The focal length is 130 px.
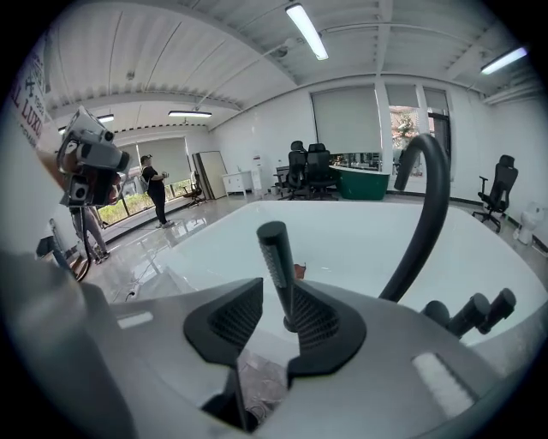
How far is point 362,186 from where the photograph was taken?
83.49 inches

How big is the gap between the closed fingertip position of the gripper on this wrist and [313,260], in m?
0.80

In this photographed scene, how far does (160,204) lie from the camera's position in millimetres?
2475

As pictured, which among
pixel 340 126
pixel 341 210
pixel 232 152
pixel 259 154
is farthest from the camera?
pixel 232 152

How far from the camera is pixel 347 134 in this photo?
2483 millimetres

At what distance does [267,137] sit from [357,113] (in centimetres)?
239.1

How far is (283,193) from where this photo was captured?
3342 millimetres

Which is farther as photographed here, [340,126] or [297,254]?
[340,126]

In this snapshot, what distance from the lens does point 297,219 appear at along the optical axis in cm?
83.0

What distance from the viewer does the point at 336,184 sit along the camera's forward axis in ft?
7.91

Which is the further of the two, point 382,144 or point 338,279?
point 382,144

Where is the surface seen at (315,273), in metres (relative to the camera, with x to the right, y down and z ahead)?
(0.247, 0.373, 0.785)

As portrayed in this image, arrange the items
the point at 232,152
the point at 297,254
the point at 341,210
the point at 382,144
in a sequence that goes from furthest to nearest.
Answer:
1. the point at 232,152
2. the point at 382,144
3. the point at 297,254
4. the point at 341,210

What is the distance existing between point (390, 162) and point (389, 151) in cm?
24.2

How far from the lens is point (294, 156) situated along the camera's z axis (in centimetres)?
212.9

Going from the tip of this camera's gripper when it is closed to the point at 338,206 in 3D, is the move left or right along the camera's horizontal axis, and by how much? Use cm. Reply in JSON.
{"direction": "right", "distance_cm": 36.7}

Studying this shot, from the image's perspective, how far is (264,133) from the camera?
3309 mm

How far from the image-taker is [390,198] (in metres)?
2.13

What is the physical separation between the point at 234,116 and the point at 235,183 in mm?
2225

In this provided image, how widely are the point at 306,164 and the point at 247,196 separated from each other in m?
2.21

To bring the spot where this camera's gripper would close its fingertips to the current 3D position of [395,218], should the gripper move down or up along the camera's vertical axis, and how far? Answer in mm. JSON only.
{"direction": "up", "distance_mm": 46}

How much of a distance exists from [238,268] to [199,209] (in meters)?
3.51

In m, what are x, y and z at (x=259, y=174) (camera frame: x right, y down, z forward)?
(-0.513, -1.219, 3.568)

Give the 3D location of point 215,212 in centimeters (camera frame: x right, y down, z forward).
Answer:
(-156.7, -12.0, 304.3)

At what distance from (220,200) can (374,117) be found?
4852 millimetres

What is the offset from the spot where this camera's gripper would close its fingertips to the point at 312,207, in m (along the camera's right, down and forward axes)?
(0.221, -0.110, 0.680)

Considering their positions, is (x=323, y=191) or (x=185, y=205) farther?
(x=185, y=205)
